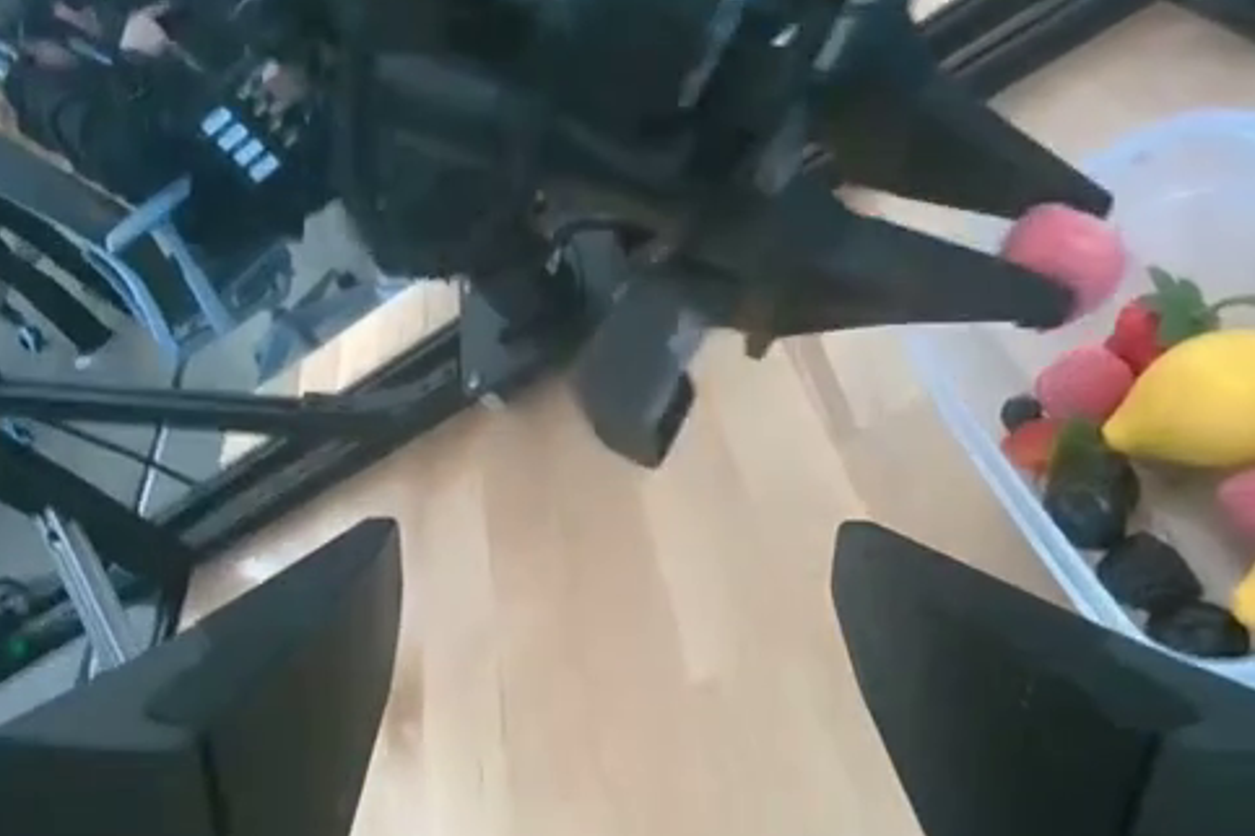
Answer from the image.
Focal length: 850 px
**Question:** What gripper opening do I need for the red strawberry at (x=1087, y=380)? (Unit: millimeters) Roughly is fine. Leave out the unit.
**Answer:** 28

**Question:** Give the depth of the red strawberry at (x=1087, y=380) relative to the camera. (Unit: millimeters) Roughly is fine. Leave out the unit.
**Answer:** 298

